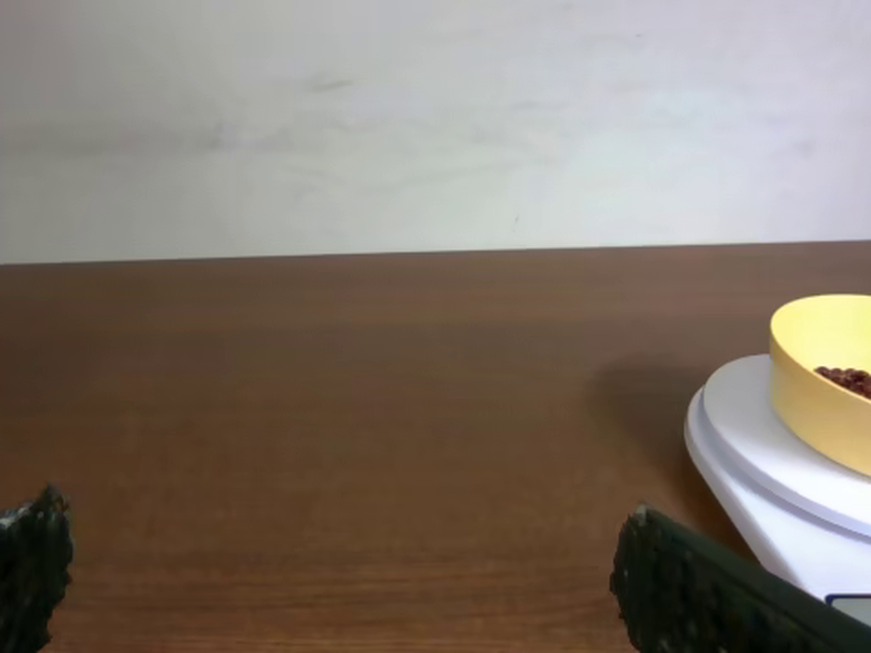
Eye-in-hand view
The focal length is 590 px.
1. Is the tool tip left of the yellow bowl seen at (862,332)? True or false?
true
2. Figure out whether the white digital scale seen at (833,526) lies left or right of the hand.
right
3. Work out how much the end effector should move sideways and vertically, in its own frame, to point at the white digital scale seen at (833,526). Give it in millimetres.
right by 222 mm, then down by 128 mm
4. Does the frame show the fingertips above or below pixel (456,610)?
above
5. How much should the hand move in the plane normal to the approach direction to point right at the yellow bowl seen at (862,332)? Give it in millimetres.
right by 287 mm, then down by 75 mm
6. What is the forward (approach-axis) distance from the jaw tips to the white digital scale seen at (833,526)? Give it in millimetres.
130 mm
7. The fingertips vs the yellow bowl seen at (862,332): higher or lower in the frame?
lower
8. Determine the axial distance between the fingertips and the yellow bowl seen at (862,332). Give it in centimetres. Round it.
22 cm
